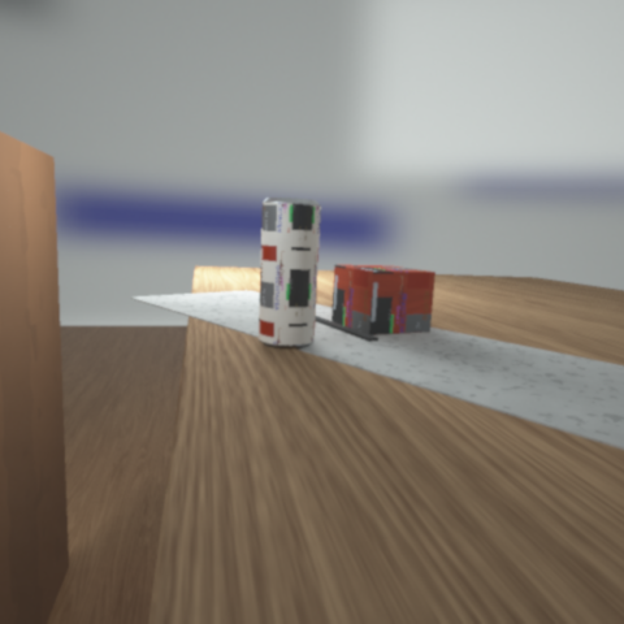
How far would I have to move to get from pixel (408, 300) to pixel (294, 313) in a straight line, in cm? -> 15.9 centimeters
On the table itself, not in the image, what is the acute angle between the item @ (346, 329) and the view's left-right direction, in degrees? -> 62 deg
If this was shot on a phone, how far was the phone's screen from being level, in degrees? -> 81 deg
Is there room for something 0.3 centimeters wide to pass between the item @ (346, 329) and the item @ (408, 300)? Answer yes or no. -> yes
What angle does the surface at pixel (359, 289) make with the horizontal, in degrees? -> 90 deg
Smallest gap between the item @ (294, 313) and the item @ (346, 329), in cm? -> 5.7 centimeters
